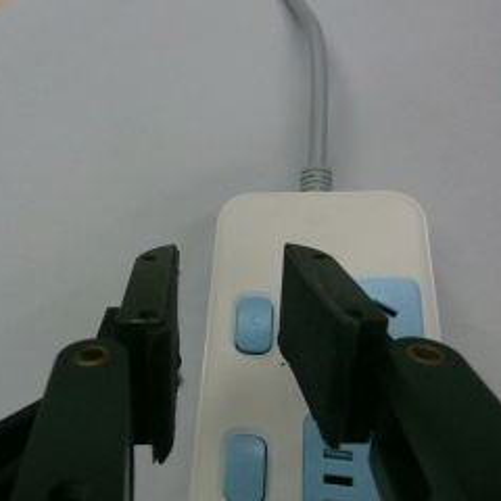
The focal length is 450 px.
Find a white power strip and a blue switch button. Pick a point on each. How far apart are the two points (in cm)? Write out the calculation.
White power strip: at (364, 226), depth ≈ 15.2 cm
Blue switch button: at (245, 445), depth ≈ 12.9 cm
Offset across the image ≈ 7.7 cm
Depth offset = 15.2 - 12.9 = 2.3 cm
Distance = √(offset across the image² + depth offset²) = √(7.7² + 2.3²) = 8.0 cm
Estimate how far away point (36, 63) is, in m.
0.272
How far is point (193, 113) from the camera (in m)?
0.229
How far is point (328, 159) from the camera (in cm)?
20.1
